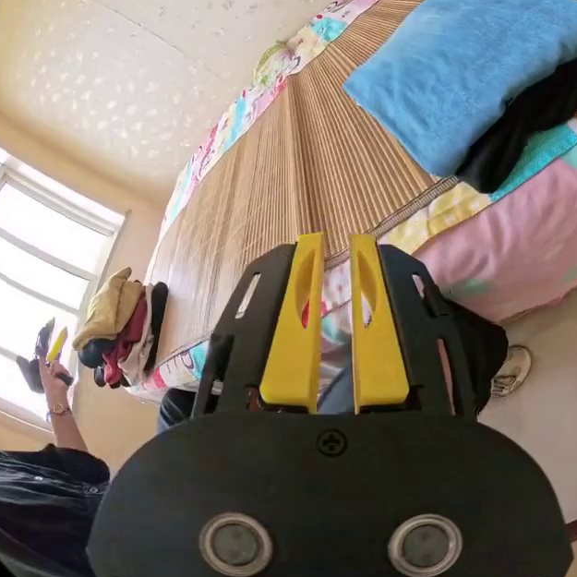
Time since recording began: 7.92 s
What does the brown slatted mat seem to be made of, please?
It seems to be made of thin strips of bamboo or wood.
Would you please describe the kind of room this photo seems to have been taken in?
It seems to be a bedroom with a bright window.
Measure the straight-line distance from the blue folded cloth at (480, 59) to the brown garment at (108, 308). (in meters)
1.03 m
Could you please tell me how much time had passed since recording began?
7.92 seconds
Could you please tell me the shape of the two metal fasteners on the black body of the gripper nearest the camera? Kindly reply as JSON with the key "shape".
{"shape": "round"}
